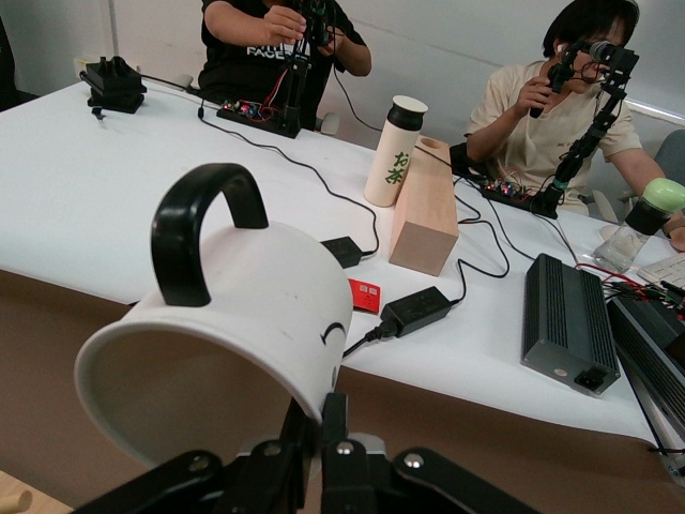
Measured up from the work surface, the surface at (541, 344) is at 46 mm.
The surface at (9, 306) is 0 mm above the work surface.
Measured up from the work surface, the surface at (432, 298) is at 24 mm.
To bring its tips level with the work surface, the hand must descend 276 mm.
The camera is 426 mm above the work surface.
